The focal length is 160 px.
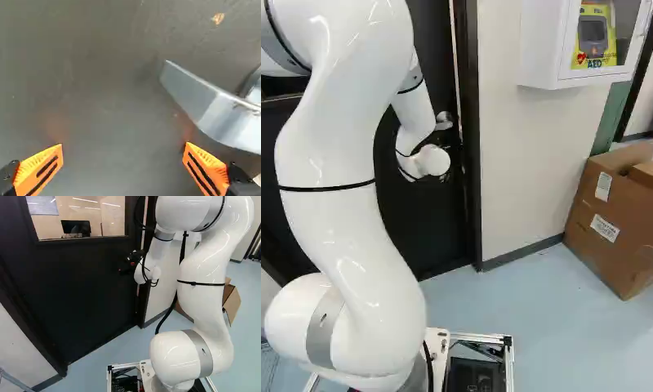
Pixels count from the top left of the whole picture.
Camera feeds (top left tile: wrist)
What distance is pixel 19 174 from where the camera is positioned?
0.368 feet

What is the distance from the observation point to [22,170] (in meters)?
0.12

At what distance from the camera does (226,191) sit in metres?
0.11

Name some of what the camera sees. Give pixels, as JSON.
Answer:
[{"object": "silver lever handle", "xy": [247, 117]}]

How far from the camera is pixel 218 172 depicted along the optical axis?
0.425ft

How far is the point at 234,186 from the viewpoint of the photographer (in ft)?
0.36
